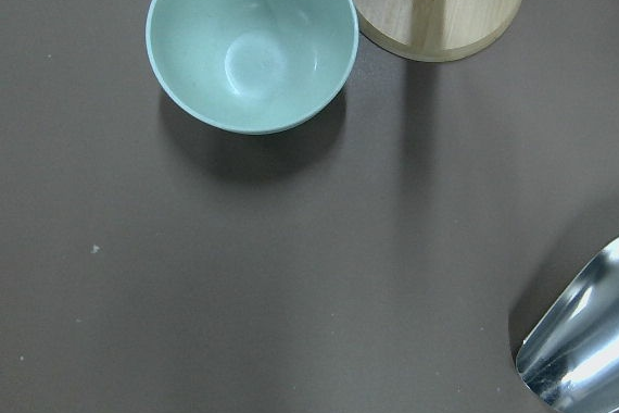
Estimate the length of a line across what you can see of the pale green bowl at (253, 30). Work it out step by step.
Physical size ~ 13.4 cm
Edges: (146, 34), (358, 34)
Size in the image = 358 - 146 = 212 px
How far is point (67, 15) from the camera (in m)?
0.372
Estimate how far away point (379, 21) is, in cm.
37.7
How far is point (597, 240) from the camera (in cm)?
37.0
